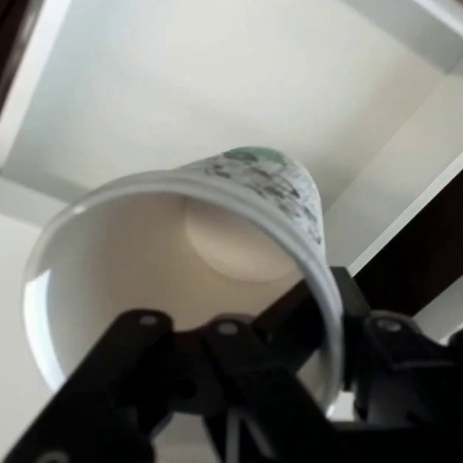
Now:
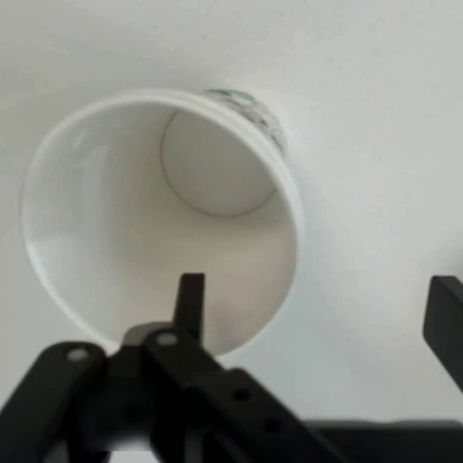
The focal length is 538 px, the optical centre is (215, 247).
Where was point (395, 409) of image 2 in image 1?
hidden
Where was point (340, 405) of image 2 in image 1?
hidden
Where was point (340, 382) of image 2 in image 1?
hidden
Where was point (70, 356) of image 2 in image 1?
on the gripper
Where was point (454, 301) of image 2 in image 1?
on the gripper
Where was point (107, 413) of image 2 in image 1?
on the gripper
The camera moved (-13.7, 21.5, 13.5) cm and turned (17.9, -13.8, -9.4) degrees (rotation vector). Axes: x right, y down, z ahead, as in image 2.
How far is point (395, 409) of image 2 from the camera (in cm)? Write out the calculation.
Same point in image 1: hidden, so can't triangulate
Depth by eye ≈ 32.8 cm
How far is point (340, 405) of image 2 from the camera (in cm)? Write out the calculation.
Same point in image 1: hidden, so can't triangulate
Depth by eye ≈ 33.5 cm
